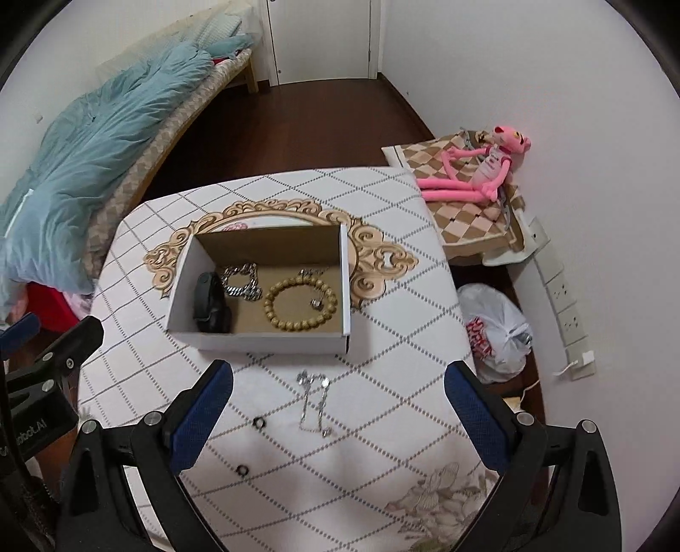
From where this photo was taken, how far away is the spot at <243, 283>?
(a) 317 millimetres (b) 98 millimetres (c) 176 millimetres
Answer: (a)
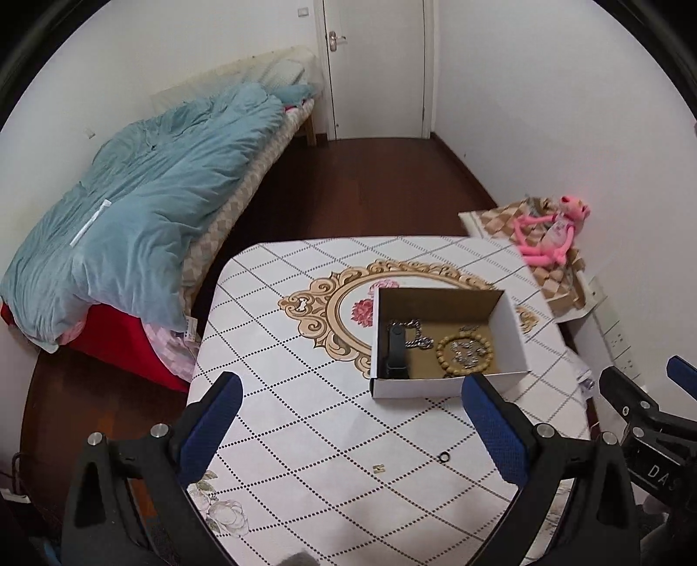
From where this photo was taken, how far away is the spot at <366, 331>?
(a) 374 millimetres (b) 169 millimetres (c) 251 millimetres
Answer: (a)
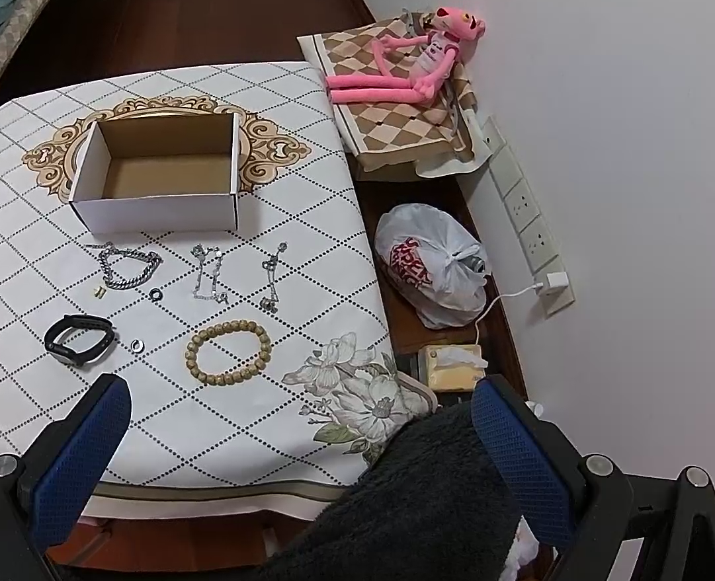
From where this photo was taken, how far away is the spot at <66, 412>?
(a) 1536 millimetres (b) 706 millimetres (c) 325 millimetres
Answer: (c)
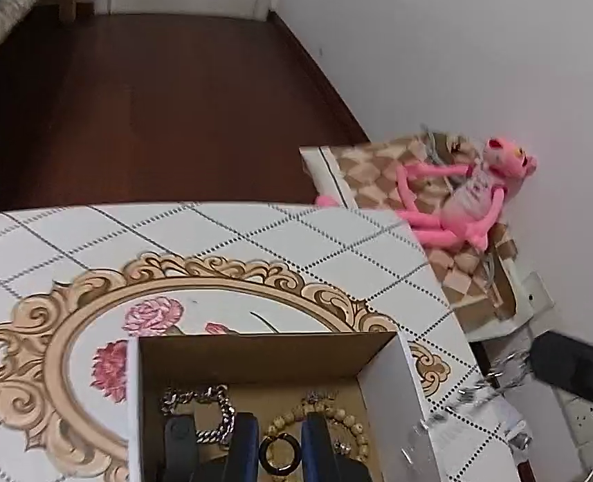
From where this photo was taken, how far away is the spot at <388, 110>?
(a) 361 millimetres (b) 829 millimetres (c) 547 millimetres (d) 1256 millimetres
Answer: (d)
